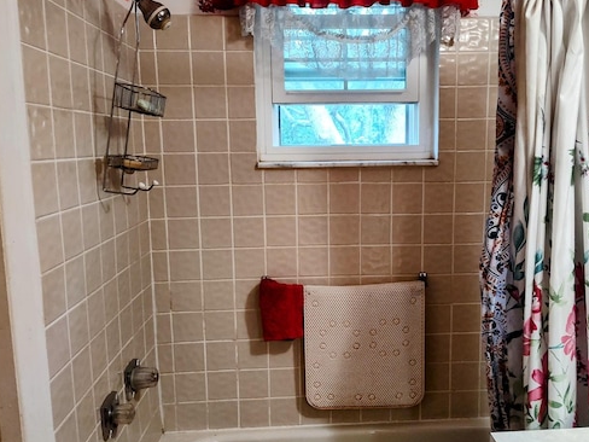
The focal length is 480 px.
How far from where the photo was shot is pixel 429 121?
5.91 ft

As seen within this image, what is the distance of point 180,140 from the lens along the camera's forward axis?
1732 mm

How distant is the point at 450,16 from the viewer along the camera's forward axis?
64.0 inches

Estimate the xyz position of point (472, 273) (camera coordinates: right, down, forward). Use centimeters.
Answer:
(69, 20, 180)

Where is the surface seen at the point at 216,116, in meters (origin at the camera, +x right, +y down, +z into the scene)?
(-0.27, -0.37, 1.72)

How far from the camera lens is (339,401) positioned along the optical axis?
5.99ft

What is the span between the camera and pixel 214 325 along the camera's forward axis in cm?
184

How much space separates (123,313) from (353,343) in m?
0.82

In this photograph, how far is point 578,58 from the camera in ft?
3.23

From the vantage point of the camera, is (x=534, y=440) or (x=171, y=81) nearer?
(x=534, y=440)

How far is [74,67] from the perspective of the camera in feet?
3.91

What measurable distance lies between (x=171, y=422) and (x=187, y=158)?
40.0 inches

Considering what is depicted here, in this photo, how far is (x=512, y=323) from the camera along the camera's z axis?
1138 millimetres

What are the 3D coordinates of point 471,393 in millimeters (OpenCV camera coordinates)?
(707, 688, 1866)

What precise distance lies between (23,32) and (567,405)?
4.59 feet

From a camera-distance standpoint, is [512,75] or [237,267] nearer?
[512,75]

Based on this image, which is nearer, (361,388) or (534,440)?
(534,440)

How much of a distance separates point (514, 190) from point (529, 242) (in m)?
0.12

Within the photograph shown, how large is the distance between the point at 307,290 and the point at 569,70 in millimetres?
1113

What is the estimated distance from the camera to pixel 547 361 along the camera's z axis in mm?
1062

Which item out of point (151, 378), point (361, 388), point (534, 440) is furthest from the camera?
point (361, 388)

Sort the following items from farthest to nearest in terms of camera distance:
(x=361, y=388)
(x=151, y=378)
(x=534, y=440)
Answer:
(x=361, y=388) → (x=151, y=378) → (x=534, y=440)

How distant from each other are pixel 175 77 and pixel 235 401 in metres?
1.23
